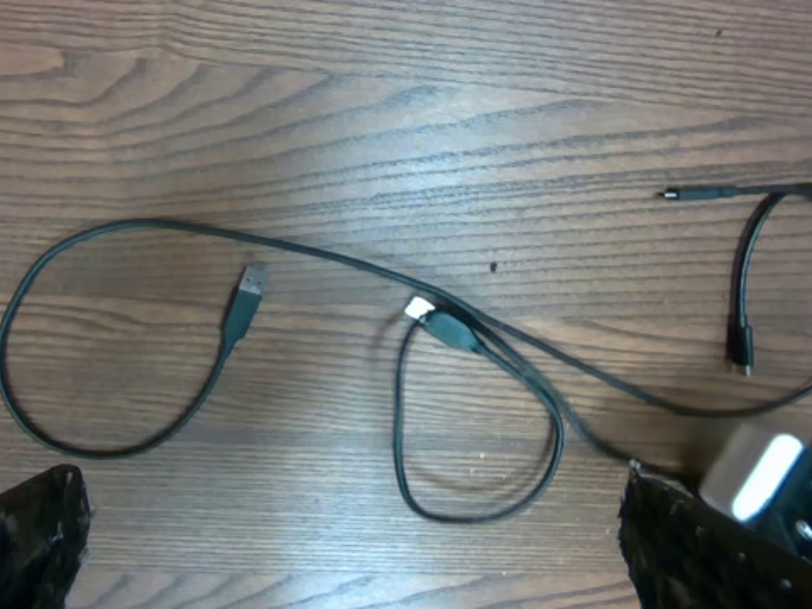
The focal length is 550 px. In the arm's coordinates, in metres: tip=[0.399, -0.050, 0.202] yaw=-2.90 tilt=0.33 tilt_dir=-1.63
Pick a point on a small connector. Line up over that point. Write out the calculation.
Small connector: at (442, 323)
Going straight down, the gripper lands at: (323, 312)
Offset right in the image ≈ 0.066 m
Offset up in the image ≈ -0.006 m
Image right, in the arm's axes = (cos(yaw), sin(yaw)) = (cos(-2.90), sin(-2.90)) = (-0.971, -0.239)
Image up, in the arm's axes = (-sin(yaw), cos(yaw)) = (0.239, -0.971)
Move = offset right · image right + offset up · image up = 0.066 · (-0.971, -0.239) + (-0.006) · (0.239, -0.971) = (-0.066, -0.010) m
New position = tip + move = (0.399, -0.050) + (-0.066, -0.010) = (0.333, -0.060) m
Distance to move = √((-0.066)² + (-0.010)²) = 0.067 m
Lined up before the move (within 0.02 m)? 0.067 ≥ 0.02, so no
